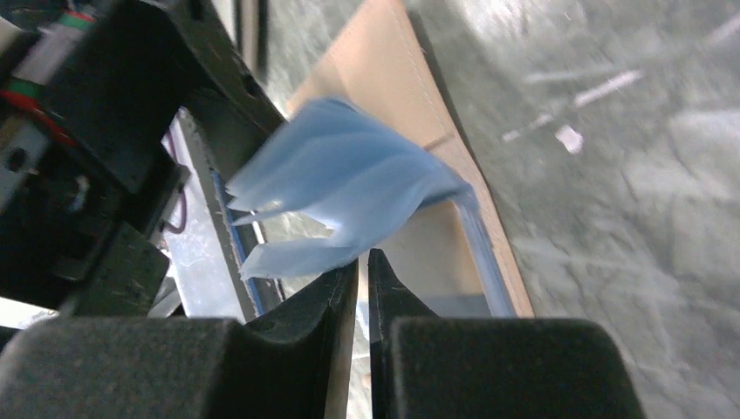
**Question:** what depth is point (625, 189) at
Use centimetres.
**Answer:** 10.0 centimetres.

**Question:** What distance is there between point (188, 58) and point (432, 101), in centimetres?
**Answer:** 8.5 centimetres.

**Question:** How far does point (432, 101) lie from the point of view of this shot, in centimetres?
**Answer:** 14.1 centimetres.

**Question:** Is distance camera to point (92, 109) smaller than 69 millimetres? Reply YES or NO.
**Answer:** NO.

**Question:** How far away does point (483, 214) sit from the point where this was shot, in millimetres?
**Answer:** 135 millimetres.

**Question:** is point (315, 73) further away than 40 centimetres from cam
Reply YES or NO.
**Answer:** NO.

